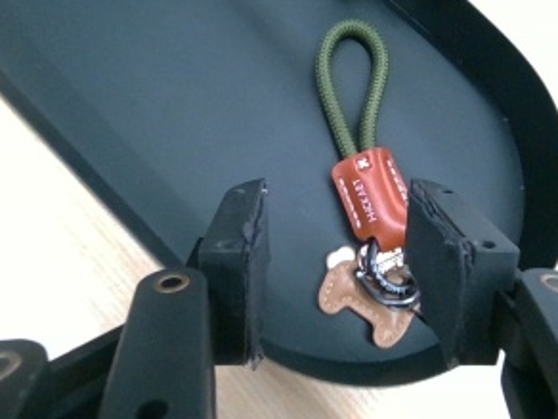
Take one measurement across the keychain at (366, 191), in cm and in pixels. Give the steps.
Actual span: about 13.0 cm
Edges: (364, 21), (369, 321)
Span in the image = sqrt((369 - 364)^2 + (321 - 21)^2) = 300 px
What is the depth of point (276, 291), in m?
0.167
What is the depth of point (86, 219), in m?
0.170
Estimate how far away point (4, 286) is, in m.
0.163
